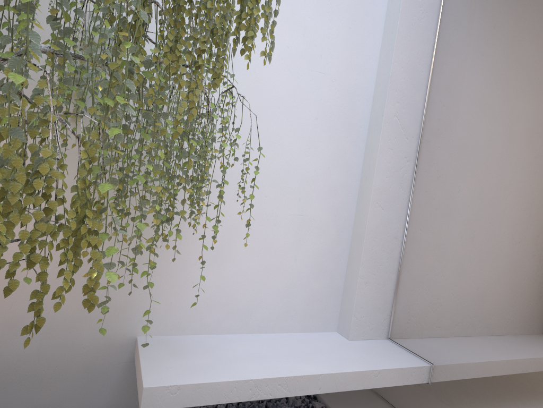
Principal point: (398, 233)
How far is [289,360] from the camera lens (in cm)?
232

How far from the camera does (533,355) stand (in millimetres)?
1981

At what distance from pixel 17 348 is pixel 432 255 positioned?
6.94 ft

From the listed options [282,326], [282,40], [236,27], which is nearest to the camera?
[236,27]

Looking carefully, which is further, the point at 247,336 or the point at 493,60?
the point at 247,336

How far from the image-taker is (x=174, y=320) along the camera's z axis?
2446mm

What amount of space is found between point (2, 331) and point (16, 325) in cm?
5

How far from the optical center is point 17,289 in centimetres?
208

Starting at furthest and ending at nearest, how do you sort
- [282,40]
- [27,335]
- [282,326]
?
[282,326] > [282,40] > [27,335]

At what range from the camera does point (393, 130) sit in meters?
2.82

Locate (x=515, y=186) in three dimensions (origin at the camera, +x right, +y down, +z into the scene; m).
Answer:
(0.58, -0.23, 2.18)

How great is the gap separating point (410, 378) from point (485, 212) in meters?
1.01

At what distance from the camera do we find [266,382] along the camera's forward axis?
205cm

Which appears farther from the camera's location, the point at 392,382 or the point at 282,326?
the point at 282,326

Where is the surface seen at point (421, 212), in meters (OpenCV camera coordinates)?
(0.15, -0.14, 2.82)

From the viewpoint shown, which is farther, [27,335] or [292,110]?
[292,110]

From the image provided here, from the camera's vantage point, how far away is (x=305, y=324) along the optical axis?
9.39ft

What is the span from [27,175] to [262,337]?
191 centimetres

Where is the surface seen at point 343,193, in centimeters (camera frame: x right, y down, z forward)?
(-35, -27, 290)

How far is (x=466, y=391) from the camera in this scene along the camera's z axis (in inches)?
90.7

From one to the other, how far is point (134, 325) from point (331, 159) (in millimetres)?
1426

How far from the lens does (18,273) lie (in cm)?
207

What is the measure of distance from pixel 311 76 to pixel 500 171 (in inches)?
51.3
